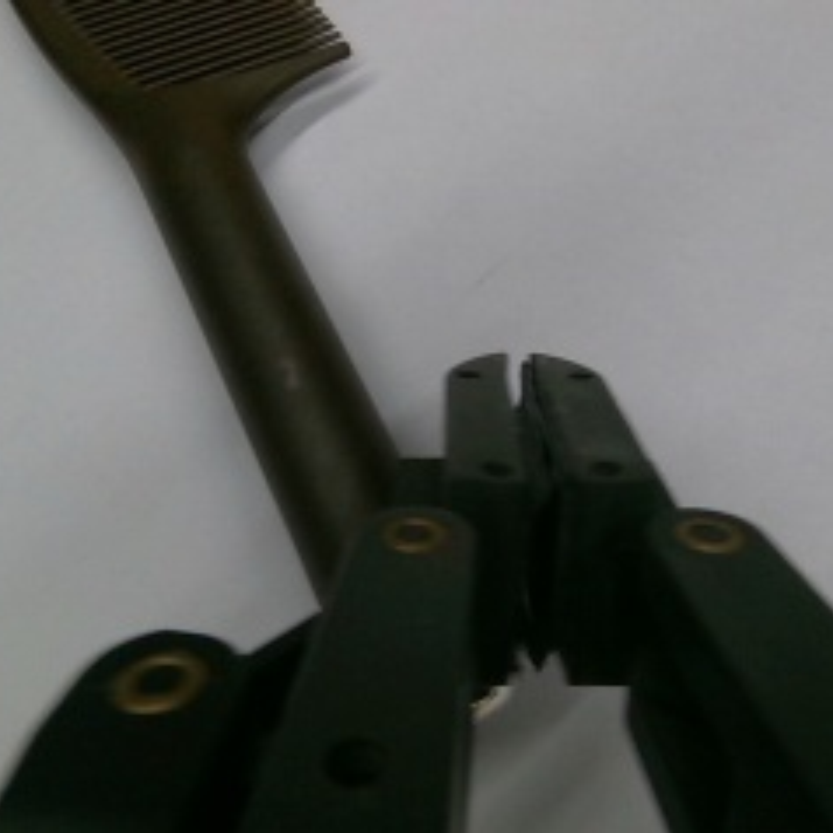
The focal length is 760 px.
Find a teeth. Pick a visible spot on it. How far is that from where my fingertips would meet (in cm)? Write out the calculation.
Where the fingertips would meet: pixel (533, 433), depth ≈ 11.2 cm
Teeth: pixel (173, 43), depth ≈ 13.8 cm
Forward = object depth - fingertip depth = 13.8 - 11.2 = 2.6 cm
Right of the fingertips ≈ -6.3 cm
Down from the fingertips ≈ -7.1 cm
Distance = √(forward² + right² + down²) = √(2.6² + (-6.3)² + (-7.1)²) = 9.8 cm
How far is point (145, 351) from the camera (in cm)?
12.6
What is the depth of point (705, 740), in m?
0.065
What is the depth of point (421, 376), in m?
0.123
